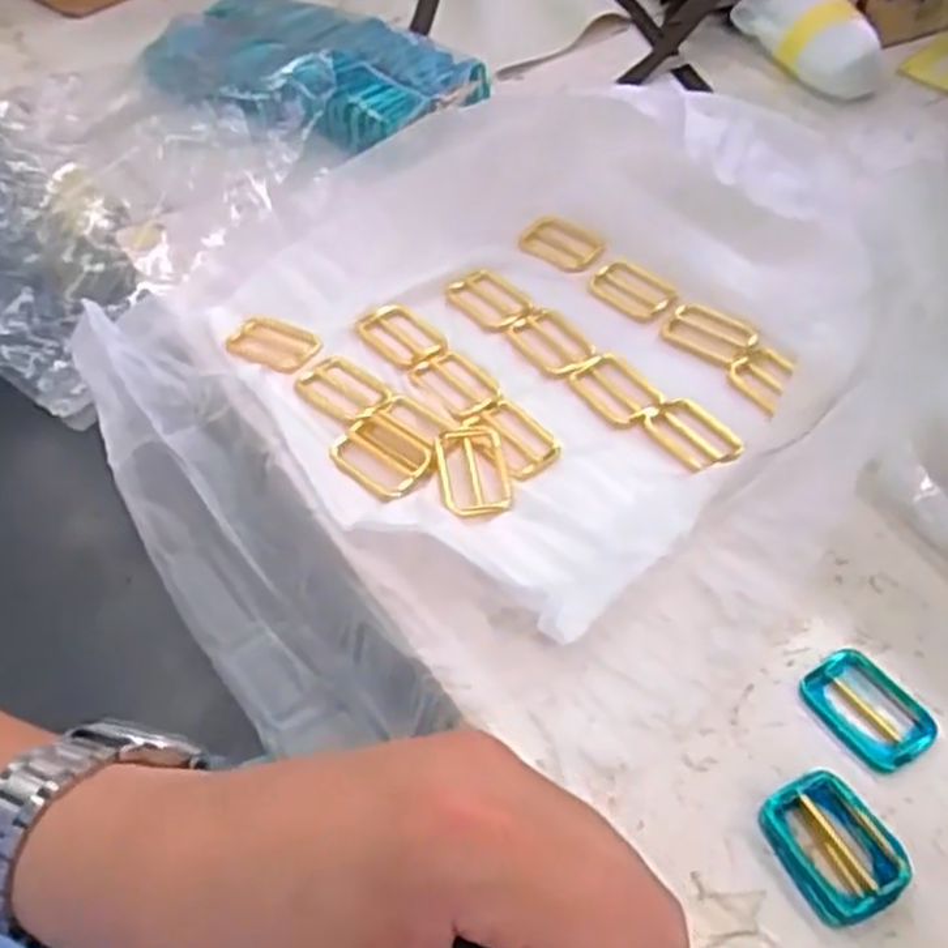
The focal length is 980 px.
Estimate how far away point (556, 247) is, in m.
0.544
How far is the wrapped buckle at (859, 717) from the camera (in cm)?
35.7
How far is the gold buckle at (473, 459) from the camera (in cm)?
43.4
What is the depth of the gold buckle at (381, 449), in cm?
44.0
